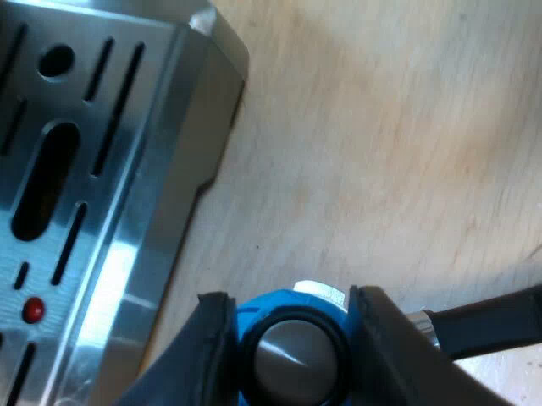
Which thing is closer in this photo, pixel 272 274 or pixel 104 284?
pixel 104 284

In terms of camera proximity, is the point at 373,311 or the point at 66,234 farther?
the point at 66,234

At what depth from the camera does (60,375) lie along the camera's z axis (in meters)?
0.21

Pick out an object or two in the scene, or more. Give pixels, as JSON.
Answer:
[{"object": "blue tamper", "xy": [254, 321]}]

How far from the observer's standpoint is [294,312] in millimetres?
111

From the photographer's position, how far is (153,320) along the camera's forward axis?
239mm

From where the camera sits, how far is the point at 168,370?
0.274 ft

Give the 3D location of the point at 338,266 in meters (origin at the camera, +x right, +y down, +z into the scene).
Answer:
(0.030, 0.025, 0.259)

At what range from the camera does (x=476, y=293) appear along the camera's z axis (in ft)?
0.81

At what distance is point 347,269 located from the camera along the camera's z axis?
0.847 ft

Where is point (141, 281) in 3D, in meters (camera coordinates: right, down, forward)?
(-0.060, 0.029, 0.226)

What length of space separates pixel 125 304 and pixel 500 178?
0.19m

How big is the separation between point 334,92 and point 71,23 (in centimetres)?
13.8

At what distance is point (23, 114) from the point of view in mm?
241

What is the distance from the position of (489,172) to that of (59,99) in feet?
0.69

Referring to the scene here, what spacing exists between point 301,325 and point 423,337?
0.03 meters

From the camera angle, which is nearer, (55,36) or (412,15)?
(55,36)

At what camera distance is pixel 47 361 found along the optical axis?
0.685ft
